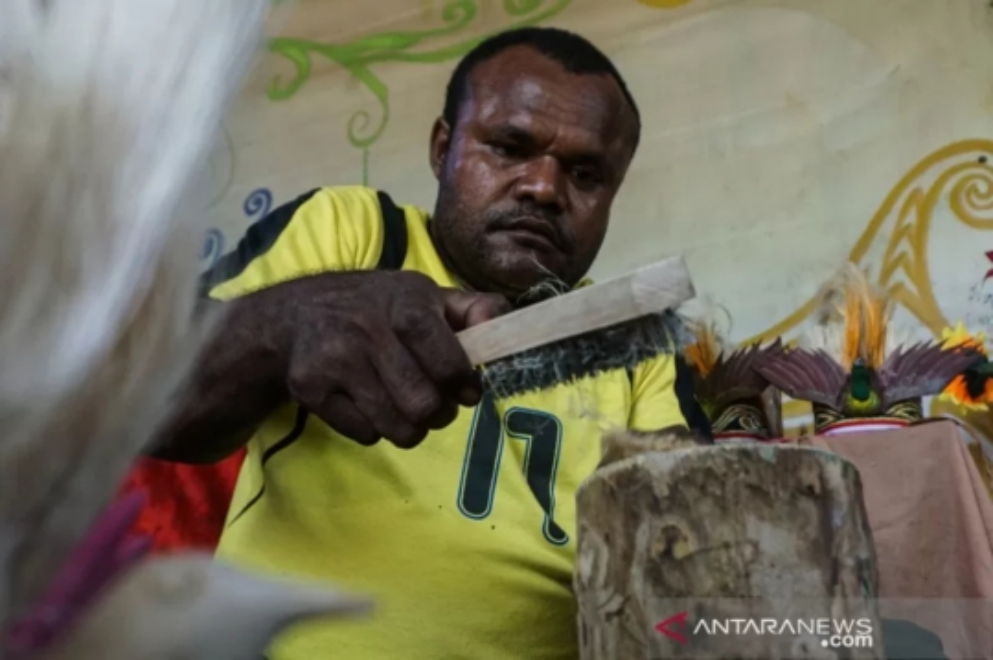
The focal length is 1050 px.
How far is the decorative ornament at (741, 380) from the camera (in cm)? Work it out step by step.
Edge pixels: (713, 322), (714, 437)
Real span ≈ 11.3 cm
Apparent span = sqrt((714 - 713)^2 + (437 - 322)^2) = 115 px
Distance from the camera = focal length * real span / apparent span = 1050 * 11.3 / 115 = 103.2 cm
